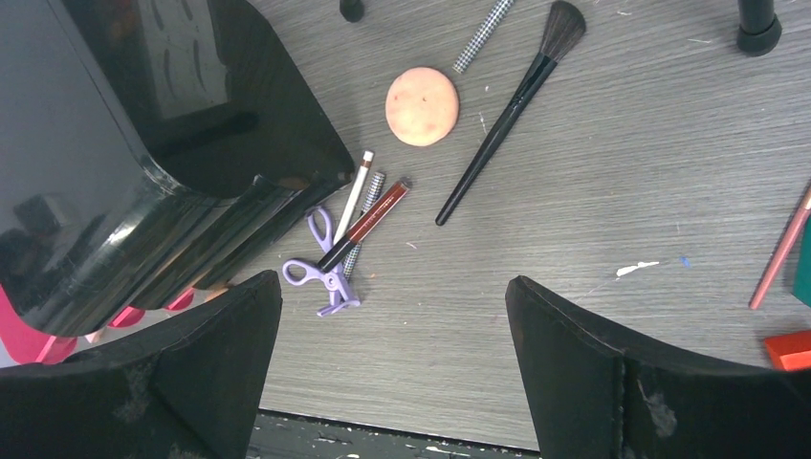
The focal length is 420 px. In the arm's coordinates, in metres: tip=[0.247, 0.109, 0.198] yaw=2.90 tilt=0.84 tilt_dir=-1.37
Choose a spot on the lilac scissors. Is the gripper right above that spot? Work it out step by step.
Lilac scissors: pixel (320, 274)
Going straight down, the gripper lands at: (501, 228)
Offset right in the picture ≈ -0.159 m
Offset up in the picture ≈ -0.049 m
Picture right, in the arm's axes = (cos(yaw), sin(yaw)) = (cos(2.90), sin(2.90)) = (-0.971, 0.239)
Picture up, in the arm's axes = (-sin(yaw), cos(yaw)) = (-0.239, -0.971)
Move = offset right * picture right + offset up * picture up = -0.159 * (-0.971, 0.239) + (-0.049) * (-0.239, -0.971) = (0.166, 0.010) m
Goal = tip + move = (0.247, 0.109) + (0.166, 0.010) = (0.413, 0.119) m
Length of the move = sqrt(0.166^2 + 0.010^2) = 0.166 m
Lined up (within 0.02 m)? 0.166 >= 0.02, so no
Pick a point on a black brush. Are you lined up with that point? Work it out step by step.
Black brush: pixel (502, 129)
Going straight down, the gripper lands at: (501, 228)
Offset right in the picture ≈ 0.002 m
Offset up in the picture ≈ 0.073 m
Picture right, in the arm's axes = (cos(yaw), sin(yaw)) = (cos(2.90), sin(2.90)) = (-0.971, 0.239)
Picture up, in the arm's axes = (-sin(yaw), cos(yaw)) = (-0.239, -0.971)
Move = offset right * picture right + offset up * picture up = 0.002 * (-0.971, 0.239) + 0.073 * (-0.239, -0.971) = (-0.019, -0.070) m
Goal = tip + move = (0.247, 0.109) + (-0.019, -0.070) = (0.228, 0.039) m
Length of the move = sqrt((-0.019)^2 + (-0.070)^2) = 0.073 m
Lined up (within 0.02 m)? 0.073 >= 0.02, so no
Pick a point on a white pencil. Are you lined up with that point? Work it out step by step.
White pencil: pixel (354, 189)
Going straight down, the gripper lands at: (501, 228)
Offset right in the picture ≈ -0.125 m
Offset up in the picture ≈ 0.028 m
Picture right, in the arm's axes = (cos(yaw), sin(yaw)) = (cos(2.90), sin(2.90)) = (-0.971, 0.239)
Picture up, in the arm's axes = (-sin(yaw), cos(yaw)) = (-0.239, -0.971)
Move = offset right * picture right + offset up * picture up = -0.125 * (-0.971, 0.239) + 0.028 * (-0.239, -0.971) = (0.115, -0.057) m
Goal = tip + move = (0.247, 0.109) + (0.115, -0.057) = (0.362, 0.052) m
Length of the move = sqrt(0.115^2 + (-0.057)^2) = 0.128 m
Lined up (within 0.02 m)? 0.128 >= 0.02, so no
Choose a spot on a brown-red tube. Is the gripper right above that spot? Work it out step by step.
Brown-red tube: pixel (368, 218)
Going straight down, the gripper lands at: (501, 228)
Offset right in the picture ≈ -0.106 m
Offset up in the picture ≈ 0.005 m
Picture right, in the arm's axes = (cos(yaw), sin(yaw)) = (cos(2.90), sin(2.90)) = (-0.971, 0.239)
Picture up, in the arm's axes = (-sin(yaw), cos(yaw)) = (-0.239, -0.971)
Move = offset right * picture right + offset up * picture up = -0.106 * (-0.971, 0.239) + 0.005 * (-0.239, -0.971) = (0.102, -0.030) m
Goal = tip + move = (0.247, 0.109) + (0.102, -0.030) = (0.349, 0.079) m
Length of the move = sqrt(0.102^2 + (-0.030)^2) = 0.106 m
Lined up (within 0.02 m)? 0.106 >= 0.02, so no
